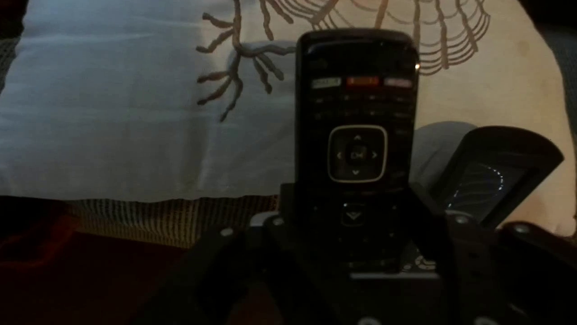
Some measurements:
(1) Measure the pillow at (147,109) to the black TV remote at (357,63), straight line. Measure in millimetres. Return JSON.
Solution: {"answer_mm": 120}
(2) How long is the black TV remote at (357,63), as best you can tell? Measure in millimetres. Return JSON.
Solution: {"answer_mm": 103}
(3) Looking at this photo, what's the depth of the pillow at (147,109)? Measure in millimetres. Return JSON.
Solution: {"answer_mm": 186}
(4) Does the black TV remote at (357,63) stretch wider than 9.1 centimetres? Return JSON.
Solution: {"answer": false}
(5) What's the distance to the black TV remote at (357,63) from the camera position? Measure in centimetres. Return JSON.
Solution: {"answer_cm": 13.3}
